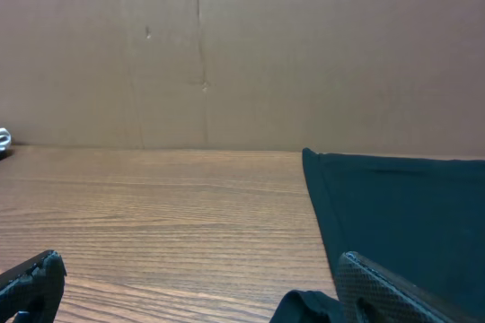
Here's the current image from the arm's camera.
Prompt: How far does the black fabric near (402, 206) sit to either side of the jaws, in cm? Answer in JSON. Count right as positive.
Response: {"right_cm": 28.8}

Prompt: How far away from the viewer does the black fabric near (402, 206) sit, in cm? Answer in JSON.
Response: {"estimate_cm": 41.1}

